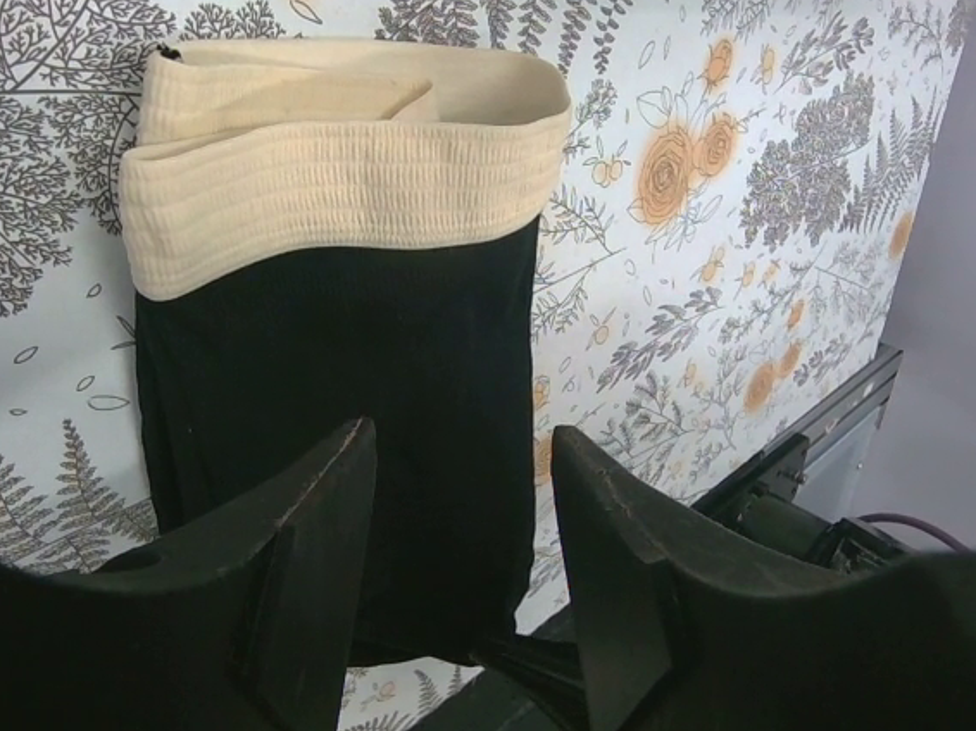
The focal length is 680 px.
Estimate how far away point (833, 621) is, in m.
0.040
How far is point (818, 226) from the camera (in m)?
0.437
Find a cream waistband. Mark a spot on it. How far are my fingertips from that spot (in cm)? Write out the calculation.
Where the fingertips would meet: at (461, 438), depth ≈ 14.9 cm
Cream waistband: at (280, 147), depth ≈ 16.1 cm
Ahead = object depth − fingertip depth = 16.1 − 14.9 = 1.2 cm
Right of the fingertips ≈ -4.3 cm
Down from the fingertips ≈ -6.8 cm
Total distance = √(ahead² + right² + down²) = √(1.2² + (-4.3)² + (-6.8)²) = 8.1 cm
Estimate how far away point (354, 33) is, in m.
0.186
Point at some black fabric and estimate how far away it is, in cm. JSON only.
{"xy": [311, 340], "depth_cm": 20.0}
